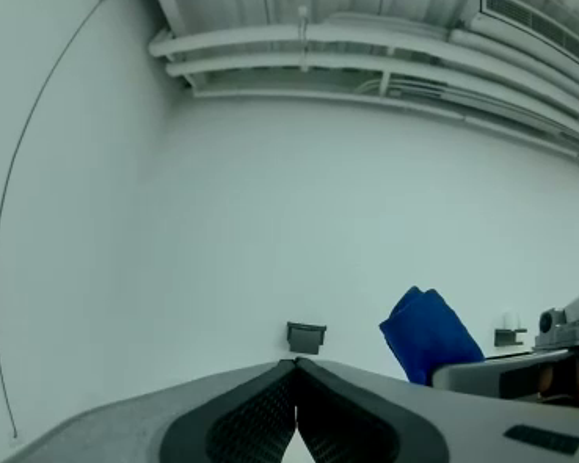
Between pixel x=380, y=339 and pixel x=397, y=79, the one that comes first in depth is pixel x=380, y=339.
Between pixel x=214, y=322 and pixel x=250, y=135, the one that comes first in depth is pixel x=214, y=322.
Between pixel x=72, y=352 and pixel x=110, y=211, the one that comes first in depth is pixel x=72, y=352.
Pixel x=201, y=346 sits 107.1cm from the camera.
